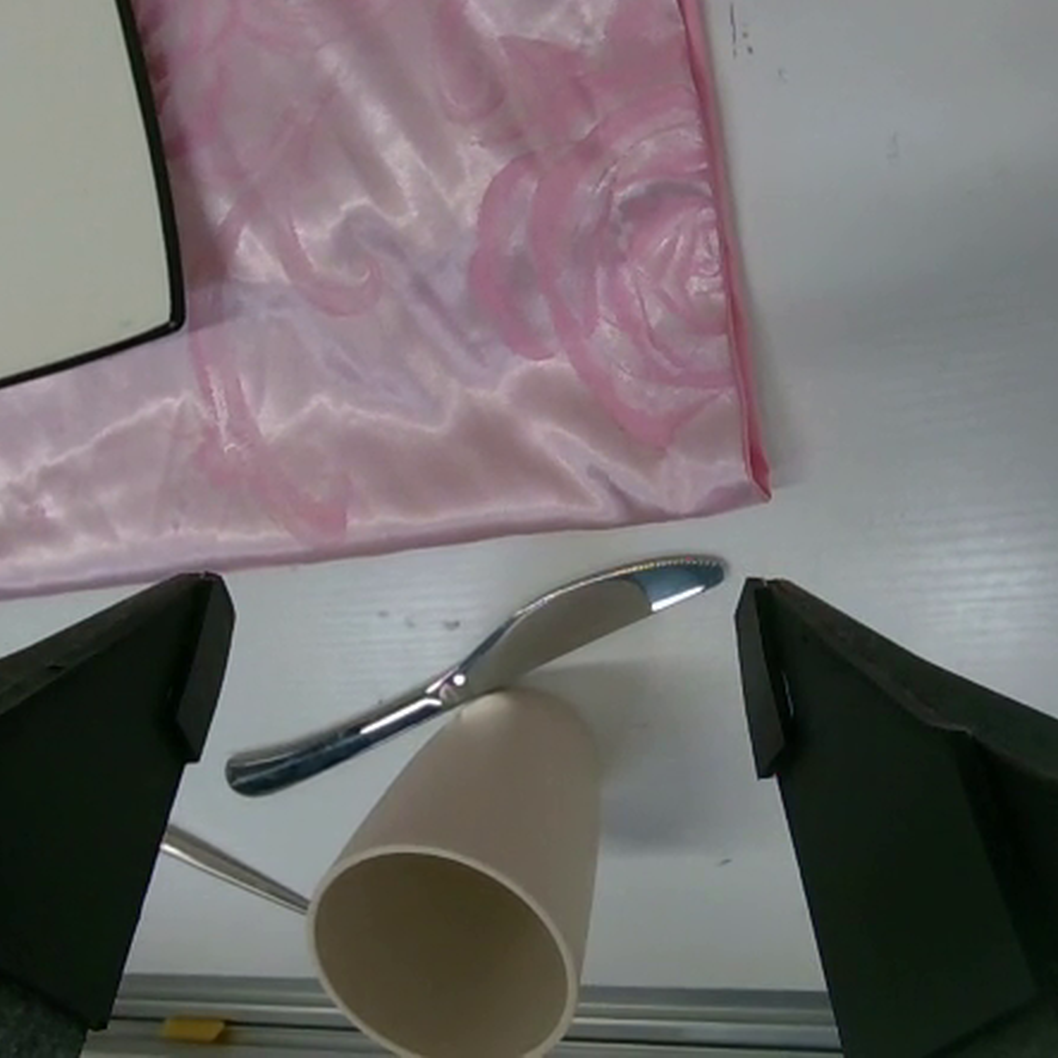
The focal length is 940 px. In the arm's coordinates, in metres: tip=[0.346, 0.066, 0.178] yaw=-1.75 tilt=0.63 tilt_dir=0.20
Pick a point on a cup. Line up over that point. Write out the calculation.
Cup: at (450, 915)
Spot straight below the gripper: (628, 401)
Error right in the image ≈ -0.044 m
Error up in the image ≈ -0.160 m
Image right, in the arm's axes = (cos(yaw), sin(yaw)) = (cos(-1.75), sin(-1.75)) = (-0.178, -0.984)
Image up, in the arm's axes = (-sin(yaw), cos(yaw)) = (0.984, -0.178)
Move = error right × image right + error up × image up = -0.044 × (-0.178, -0.984) + (-0.160) × (0.984, -0.178) = (-0.150, 0.072) m
Goal = tip + move = (0.346, 0.066) + (-0.150, 0.072) = (0.196, 0.138) m
Length of the move = √((-0.150)² + 0.072²) = 0.166 m
Lined up already (within 0.02 m)? 0.166 ≥ 0.02, so no
